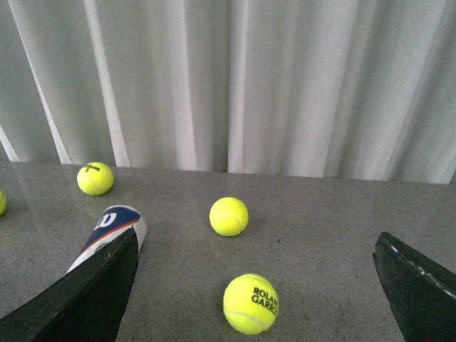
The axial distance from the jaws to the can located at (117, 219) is 25.5 centimetres.
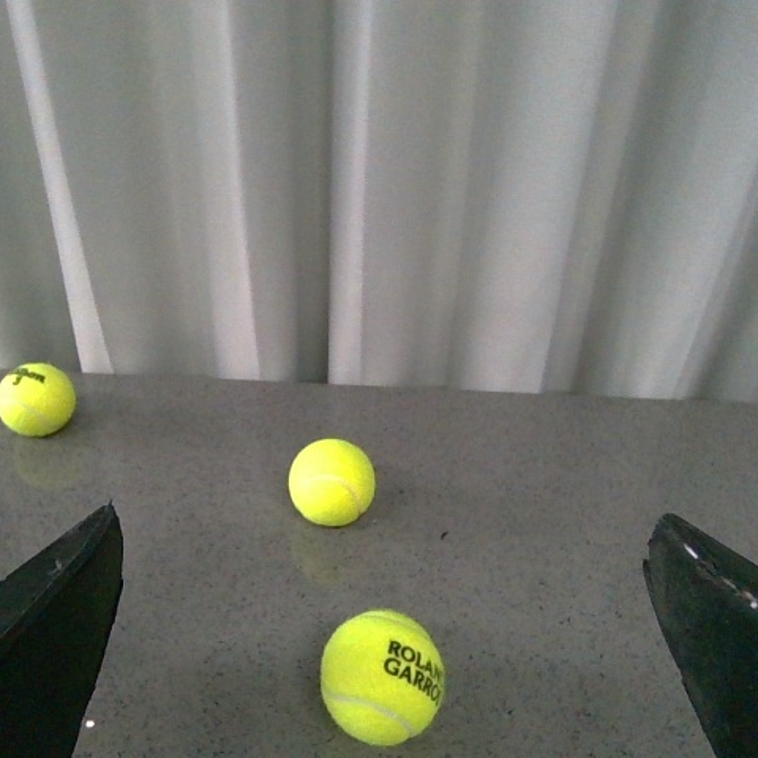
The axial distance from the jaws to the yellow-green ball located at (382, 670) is 13.0 centimetres.
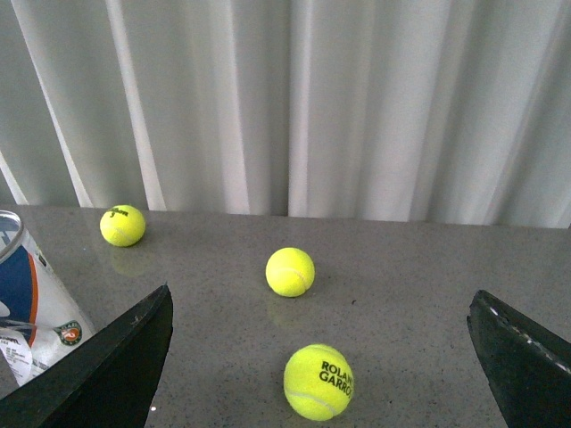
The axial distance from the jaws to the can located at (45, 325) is 11.1 centimetres.
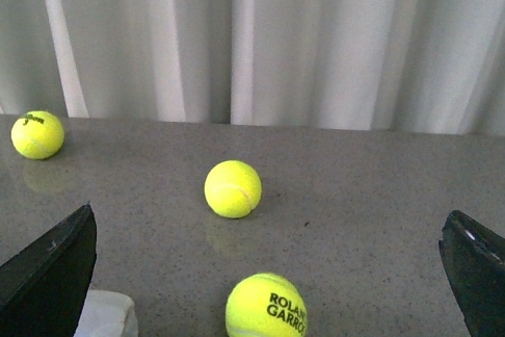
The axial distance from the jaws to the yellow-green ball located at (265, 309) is 13.3 centimetres.
